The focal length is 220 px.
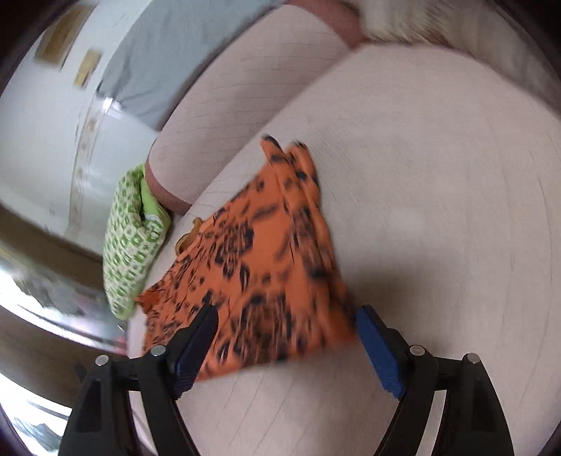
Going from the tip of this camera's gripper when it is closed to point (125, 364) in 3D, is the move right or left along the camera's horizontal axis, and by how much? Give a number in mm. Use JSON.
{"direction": "left", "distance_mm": 65}

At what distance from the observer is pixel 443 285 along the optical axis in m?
0.110

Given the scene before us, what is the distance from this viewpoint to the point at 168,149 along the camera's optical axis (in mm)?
480

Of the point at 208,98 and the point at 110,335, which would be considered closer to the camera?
the point at 208,98

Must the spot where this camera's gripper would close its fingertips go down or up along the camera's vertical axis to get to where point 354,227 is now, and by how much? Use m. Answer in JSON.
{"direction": "up", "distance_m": 0.052}

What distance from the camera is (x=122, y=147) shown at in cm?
64.4

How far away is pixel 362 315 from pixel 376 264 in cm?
6.2

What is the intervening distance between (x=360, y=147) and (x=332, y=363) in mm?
204

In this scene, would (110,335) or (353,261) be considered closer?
(353,261)

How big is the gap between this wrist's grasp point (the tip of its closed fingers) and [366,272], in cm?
6.8

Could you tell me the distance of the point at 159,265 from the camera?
54.7 centimetres

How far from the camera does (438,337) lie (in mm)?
100

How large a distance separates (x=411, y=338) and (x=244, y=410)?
0.534 feet

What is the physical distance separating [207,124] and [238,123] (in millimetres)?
78

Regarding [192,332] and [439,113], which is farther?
[439,113]

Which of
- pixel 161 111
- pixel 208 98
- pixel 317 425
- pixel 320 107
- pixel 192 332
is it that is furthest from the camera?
pixel 161 111

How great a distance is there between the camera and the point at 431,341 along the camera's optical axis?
0.337 feet

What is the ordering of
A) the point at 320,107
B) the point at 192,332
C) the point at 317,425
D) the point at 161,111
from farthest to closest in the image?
the point at 161,111 → the point at 320,107 → the point at 317,425 → the point at 192,332

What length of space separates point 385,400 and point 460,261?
0.099 metres

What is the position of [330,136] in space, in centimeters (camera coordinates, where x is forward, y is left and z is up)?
(24.2, -5.7, 13.6)

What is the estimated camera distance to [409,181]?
0.154m

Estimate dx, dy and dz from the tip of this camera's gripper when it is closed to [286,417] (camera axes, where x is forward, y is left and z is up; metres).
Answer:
(0.003, -0.001, -0.100)

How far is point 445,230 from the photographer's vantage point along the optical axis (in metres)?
0.122

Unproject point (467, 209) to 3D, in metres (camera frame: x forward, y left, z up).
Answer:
(0.113, -0.132, 0.026)

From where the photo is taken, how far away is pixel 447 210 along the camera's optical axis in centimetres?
12.4

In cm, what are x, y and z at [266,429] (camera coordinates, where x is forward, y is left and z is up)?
(13.7, 1.6, -15.9)
